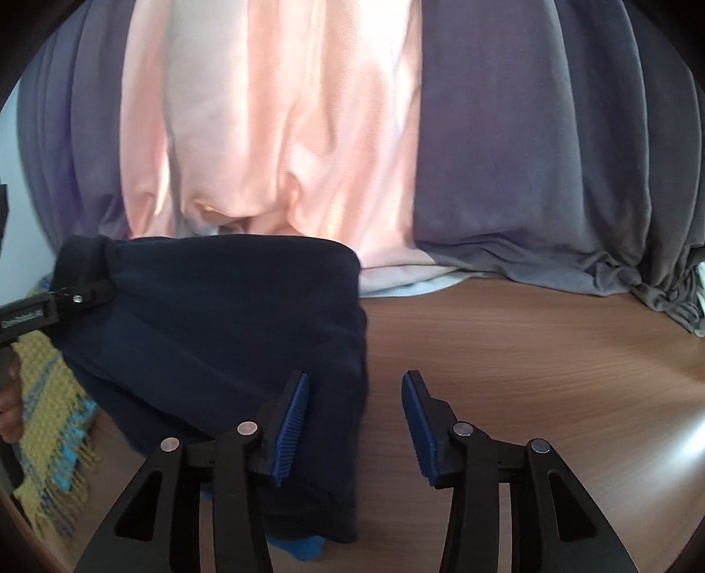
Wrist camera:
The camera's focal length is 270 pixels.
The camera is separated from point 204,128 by 8 inches.
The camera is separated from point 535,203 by 11 inches.
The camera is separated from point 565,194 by 10 inches.
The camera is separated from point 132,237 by 16 inches.
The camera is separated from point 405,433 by 9 inches.
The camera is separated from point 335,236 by 14 inches.
